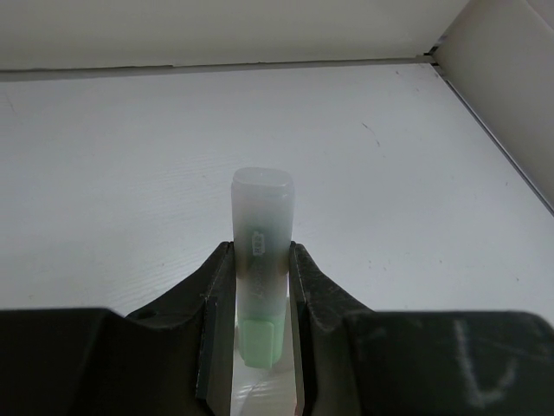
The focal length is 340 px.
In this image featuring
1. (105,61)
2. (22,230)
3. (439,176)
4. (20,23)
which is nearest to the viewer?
(22,230)

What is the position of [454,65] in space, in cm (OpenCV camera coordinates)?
(35.0, -29.4, 66.9)

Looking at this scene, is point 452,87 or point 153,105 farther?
point 452,87

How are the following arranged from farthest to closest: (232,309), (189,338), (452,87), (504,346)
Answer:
(452,87), (232,309), (189,338), (504,346)

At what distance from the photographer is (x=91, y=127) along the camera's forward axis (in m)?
0.323

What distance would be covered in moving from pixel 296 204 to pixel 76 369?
333 mm

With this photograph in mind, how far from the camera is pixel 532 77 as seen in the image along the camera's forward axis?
0.569m

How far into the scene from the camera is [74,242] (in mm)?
268

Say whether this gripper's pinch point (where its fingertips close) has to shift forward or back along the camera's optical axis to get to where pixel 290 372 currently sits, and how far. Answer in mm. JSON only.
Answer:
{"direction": "forward", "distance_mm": 124}

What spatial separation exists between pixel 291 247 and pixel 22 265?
0.220 metres

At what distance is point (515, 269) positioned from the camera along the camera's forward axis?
0.440 metres

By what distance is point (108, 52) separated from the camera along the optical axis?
36.4 cm

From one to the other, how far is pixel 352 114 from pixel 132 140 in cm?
29.6

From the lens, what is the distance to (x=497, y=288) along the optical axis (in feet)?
1.350

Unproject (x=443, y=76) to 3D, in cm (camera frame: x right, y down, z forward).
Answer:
(32.2, -26.7, 65.8)

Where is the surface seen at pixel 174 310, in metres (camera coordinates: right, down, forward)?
(-0.024, 0.022, 0.076)

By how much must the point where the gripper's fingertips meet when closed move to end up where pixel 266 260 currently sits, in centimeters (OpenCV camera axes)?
(0.0, 0.4, -0.8)

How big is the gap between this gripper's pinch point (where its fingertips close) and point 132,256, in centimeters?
17.5

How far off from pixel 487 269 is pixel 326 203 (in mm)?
228

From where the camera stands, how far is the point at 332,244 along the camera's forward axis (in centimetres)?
35.6

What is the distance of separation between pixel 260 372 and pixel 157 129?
25.3cm

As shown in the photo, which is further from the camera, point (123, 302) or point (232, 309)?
point (123, 302)

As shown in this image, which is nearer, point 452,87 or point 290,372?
point 290,372

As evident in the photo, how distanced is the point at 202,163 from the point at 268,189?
0.240 metres

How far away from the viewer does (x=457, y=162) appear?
0.513m

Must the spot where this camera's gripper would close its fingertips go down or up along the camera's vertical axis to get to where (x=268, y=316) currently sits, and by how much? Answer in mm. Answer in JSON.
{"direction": "down", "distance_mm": 31}

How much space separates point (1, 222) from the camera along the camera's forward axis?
0.256 metres
